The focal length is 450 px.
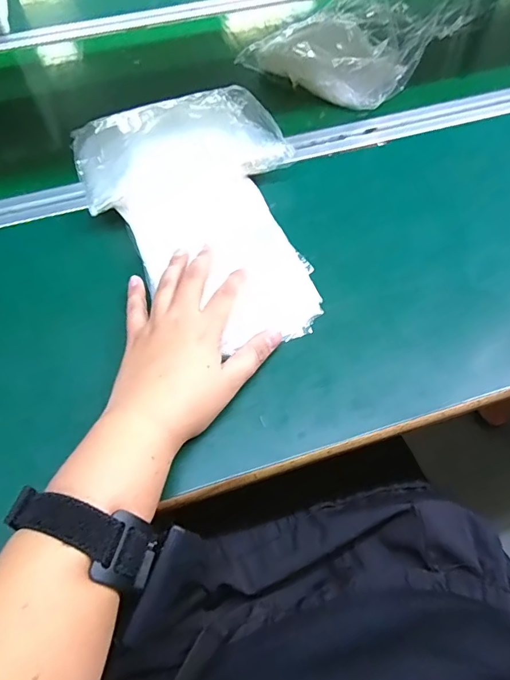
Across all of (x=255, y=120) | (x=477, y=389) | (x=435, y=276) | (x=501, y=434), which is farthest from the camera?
(x=501, y=434)

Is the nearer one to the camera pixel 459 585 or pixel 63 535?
pixel 63 535

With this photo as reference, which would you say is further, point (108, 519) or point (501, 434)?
point (501, 434)

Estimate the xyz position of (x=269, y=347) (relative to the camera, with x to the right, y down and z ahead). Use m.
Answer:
(0.011, 0.006, 0.336)

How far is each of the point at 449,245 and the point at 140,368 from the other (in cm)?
29.7

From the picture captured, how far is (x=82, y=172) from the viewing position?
43.1 centimetres

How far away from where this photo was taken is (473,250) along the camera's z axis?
0.403 meters

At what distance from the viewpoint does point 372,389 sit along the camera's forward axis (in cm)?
33.8

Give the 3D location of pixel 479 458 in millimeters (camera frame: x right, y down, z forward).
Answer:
(563, 296, 1114)

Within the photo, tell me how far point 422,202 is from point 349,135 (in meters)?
0.134

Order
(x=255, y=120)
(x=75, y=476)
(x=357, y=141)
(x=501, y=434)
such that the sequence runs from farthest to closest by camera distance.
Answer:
(x=501, y=434)
(x=357, y=141)
(x=255, y=120)
(x=75, y=476)

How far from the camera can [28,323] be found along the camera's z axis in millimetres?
367

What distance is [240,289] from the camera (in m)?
0.345

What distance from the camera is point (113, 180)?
1.330 ft

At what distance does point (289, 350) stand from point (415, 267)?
145 mm

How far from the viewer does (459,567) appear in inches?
13.94

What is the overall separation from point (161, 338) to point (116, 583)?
14.9 centimetres

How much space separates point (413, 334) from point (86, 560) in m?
0.280

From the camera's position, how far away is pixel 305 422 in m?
0.321

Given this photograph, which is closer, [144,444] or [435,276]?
[144,444]

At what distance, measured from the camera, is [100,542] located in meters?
0.228

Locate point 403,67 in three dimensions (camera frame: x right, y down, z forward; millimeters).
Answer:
(181, -332, 543)

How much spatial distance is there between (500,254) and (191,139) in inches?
12.17
